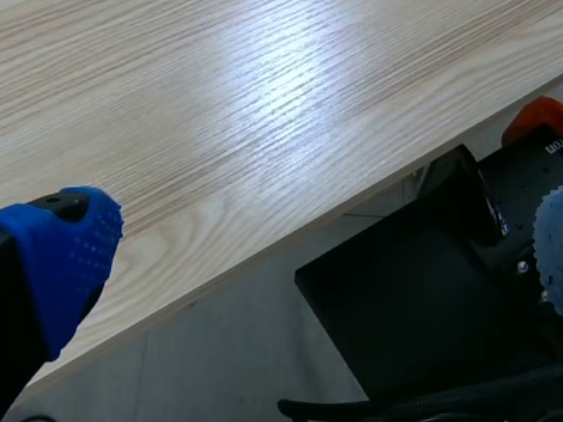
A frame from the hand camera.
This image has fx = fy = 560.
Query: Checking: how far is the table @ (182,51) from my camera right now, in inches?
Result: 11.8 inches.
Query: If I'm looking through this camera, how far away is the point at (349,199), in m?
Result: 0.266 meters.
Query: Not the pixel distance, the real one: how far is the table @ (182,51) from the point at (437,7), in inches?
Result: 5.8 inches.
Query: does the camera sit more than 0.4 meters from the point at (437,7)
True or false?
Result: False.
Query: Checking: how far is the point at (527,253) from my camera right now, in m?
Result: 0.478 meters.
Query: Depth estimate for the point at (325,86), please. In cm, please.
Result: 29.1 centimeters.
